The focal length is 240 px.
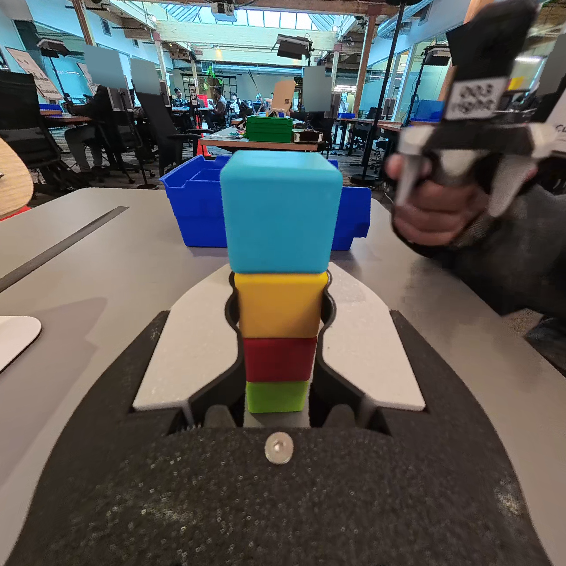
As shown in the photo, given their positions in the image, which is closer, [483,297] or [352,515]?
[352,515]

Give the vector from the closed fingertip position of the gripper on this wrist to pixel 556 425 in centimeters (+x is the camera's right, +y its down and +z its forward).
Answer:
(20.6, 11.6, 3.5)

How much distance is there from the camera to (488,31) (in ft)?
0.623

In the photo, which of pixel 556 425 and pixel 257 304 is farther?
pixel 556 425

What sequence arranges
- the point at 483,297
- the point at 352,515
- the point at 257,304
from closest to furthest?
1. the point at 352,515
2. the point at 257,304
3. the point at 483,297

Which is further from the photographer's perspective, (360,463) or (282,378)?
(282,378)

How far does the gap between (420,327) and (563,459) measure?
12.5 cm

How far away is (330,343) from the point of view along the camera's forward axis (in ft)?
0.256

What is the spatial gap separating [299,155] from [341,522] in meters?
0.109

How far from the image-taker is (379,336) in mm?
80

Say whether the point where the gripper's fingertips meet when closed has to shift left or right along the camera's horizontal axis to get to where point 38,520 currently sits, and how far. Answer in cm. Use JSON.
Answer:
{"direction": "left", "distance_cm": 4.3}

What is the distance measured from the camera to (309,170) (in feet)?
0.264

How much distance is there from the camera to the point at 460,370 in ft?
0.698

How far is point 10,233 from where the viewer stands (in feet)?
1.286

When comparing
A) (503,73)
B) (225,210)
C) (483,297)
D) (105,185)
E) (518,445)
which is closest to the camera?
(225,210)

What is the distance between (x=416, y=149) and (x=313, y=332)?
5.46 inches

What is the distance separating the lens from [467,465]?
50 millimetres

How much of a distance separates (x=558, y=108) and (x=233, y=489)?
789 millimetres

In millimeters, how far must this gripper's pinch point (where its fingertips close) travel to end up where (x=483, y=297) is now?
319

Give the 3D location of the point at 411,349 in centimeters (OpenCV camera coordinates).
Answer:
(4.1, 2.1, 7.5)

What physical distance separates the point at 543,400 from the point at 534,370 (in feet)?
0.107

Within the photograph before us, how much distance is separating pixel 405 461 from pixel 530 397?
0.786 feet

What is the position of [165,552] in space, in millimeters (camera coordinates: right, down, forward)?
(-18, 42, 37)

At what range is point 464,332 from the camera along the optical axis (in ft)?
0.823

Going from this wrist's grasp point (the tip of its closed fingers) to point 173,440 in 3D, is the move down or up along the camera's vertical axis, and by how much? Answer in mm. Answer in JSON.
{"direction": "down", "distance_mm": 43}

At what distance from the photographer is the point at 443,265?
1.193ft

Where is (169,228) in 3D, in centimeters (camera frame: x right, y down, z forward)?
(-20.8, -10.0, 43.4)
